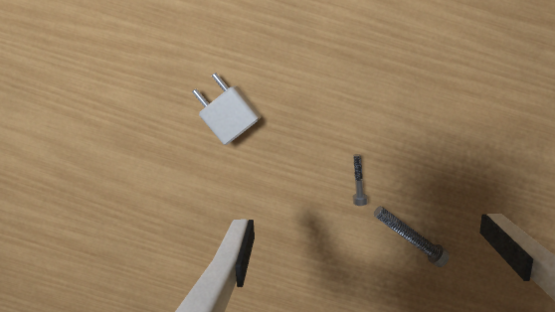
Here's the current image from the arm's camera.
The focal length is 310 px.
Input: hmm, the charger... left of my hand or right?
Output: It's left for the charger.
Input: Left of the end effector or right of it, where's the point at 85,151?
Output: Looks like left.
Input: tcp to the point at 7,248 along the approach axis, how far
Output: Around 10.4 cm to go.
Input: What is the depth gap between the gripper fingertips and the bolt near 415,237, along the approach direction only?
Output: 8.0 cm or so.
